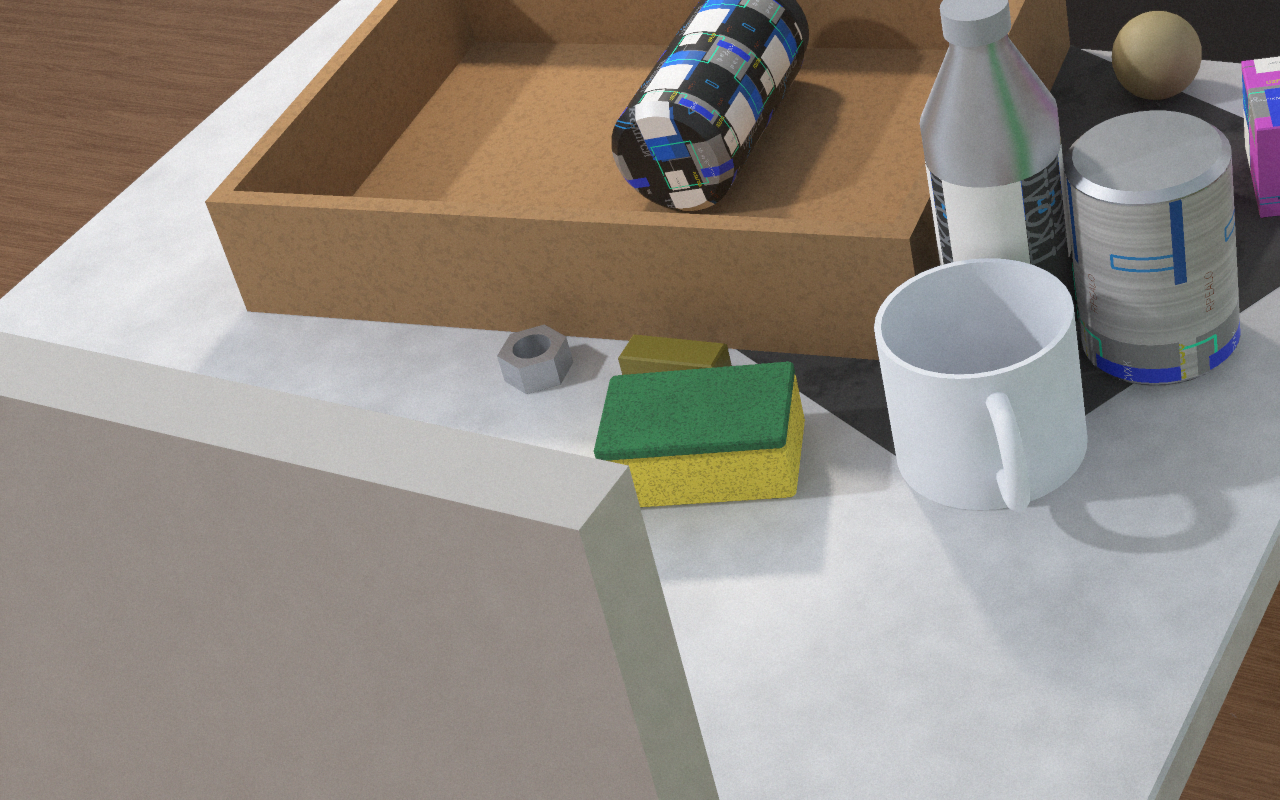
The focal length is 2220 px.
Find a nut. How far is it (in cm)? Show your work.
Pixel: (535, 359)
Edge pixels: (501, 368), (569, 349)
Span in pixels = sqrt((569 - 501)**2 + (368 - 349)**2) = 71 px
True span ~ 3.6 cm
Depth = focal length * true span / span in pixels = 2220 * 3.6 / 71 = 112.6 cm
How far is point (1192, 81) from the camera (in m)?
1.240
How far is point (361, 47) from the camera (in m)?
1.318
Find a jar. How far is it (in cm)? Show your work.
Pixel: (709, 100)
Edge pixels: (658, 61), (766, 126)
Span in pixels = sqrt((766 - 658)**2 + (126 - 61)**2) = 126 px
True span ~ 7.0 cm
Depth = focal length * true span / span in pixels = 2220 * 7.0 / 126 = 123.3 cm
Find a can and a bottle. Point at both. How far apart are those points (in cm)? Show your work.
Can: at (1154, 246), depth ~ 98.7 cm
Bottle: at (995, 150), depth ~ 98.4 cm
Gap in the image plane ~ 8.3 cm
Depth gap = 98.7 - 98.4 = 0.3 cm
Distance = sqrt(gap in the image plane**2 + depth gap**2) = sqrt(8.3**2 + 0.3**2) = 8.3 cm
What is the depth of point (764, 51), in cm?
124.4
